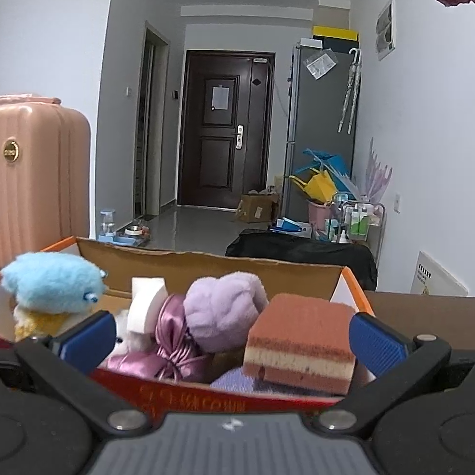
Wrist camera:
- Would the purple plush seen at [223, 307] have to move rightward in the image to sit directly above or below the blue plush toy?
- No
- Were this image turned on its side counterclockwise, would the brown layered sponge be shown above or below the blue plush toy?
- Above
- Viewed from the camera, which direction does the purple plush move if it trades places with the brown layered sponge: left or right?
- Right
